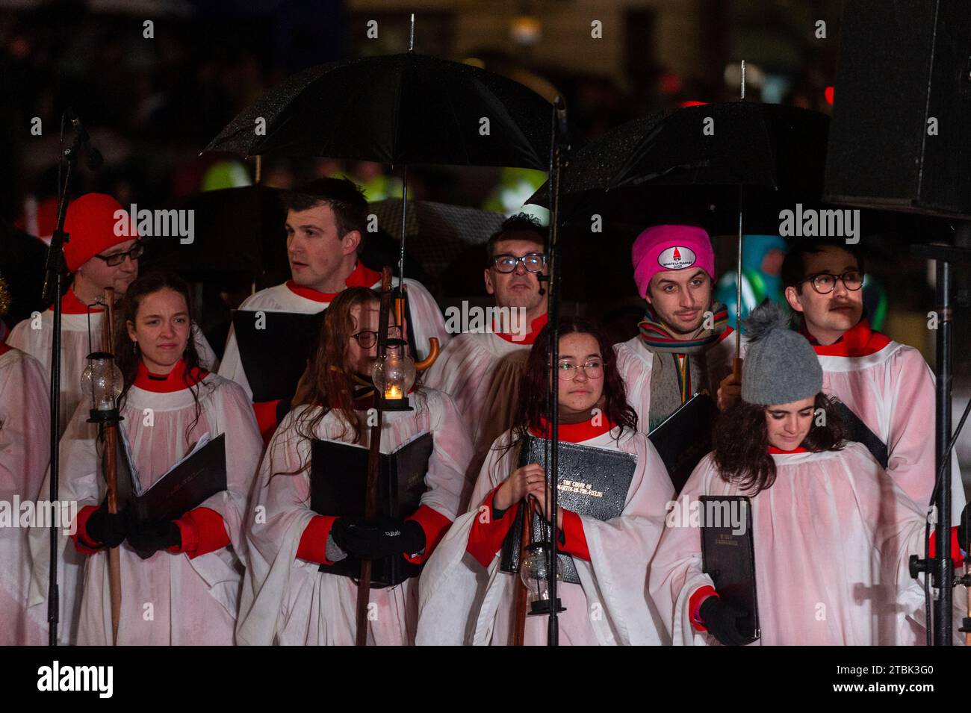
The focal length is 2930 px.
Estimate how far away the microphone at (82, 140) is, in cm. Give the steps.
Edge pixels: (66, 111), (100, 168)
Real span across the line of sight ~ 22.5 cm
Span in the image = sqrt((100 - 66)**2 + (168 - 111)**2) = 66 px
Distance from the camera = focal length * real span / span in the image = 2930 * 22.5 / 66 = 998.9 cm
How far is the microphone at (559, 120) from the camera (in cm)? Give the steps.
Edge pixels: (559, 94), (561, 139)
Real span across the line of sight ~ 13.4 cm
Span in the image = sqrt((561 - 559)**2 + (139 - 94)**2) = 45 px
Distance from the camera = focal length * real span / span in the image = 2930 * 13.4 / 45 = 872.5 cm
